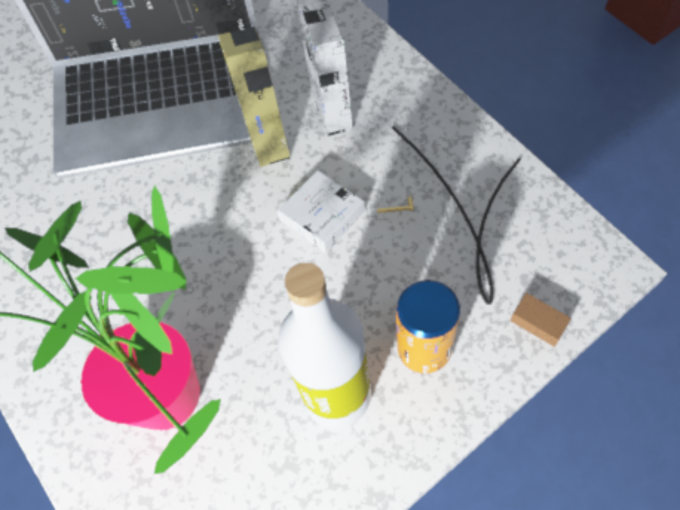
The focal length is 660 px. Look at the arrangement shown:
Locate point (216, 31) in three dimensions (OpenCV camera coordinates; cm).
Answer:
(-18.1, -33.4, 101.8)

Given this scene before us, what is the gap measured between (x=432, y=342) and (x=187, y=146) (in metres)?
0.47

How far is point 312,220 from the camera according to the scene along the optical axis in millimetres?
848

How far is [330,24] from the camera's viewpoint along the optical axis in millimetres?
808

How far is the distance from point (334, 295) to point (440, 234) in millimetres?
159

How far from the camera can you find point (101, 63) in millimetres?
1020

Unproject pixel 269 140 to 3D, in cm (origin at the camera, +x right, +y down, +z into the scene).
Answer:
(-8.9, -15.0, 88.3)

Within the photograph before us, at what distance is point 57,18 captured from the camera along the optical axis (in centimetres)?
96.5

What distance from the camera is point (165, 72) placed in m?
1.00

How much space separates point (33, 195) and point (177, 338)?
0.36 m

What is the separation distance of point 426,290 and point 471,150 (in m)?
0.31

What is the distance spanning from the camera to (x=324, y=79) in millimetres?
844

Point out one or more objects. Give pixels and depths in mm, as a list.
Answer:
- bottle (324,350): 565 mm
- can (426,326): 666 mm
- box (256,94): 805 mm
- laptop (134,36): 1004 mm

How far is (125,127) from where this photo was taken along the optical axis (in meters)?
0.96

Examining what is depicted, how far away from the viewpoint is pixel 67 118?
974mm
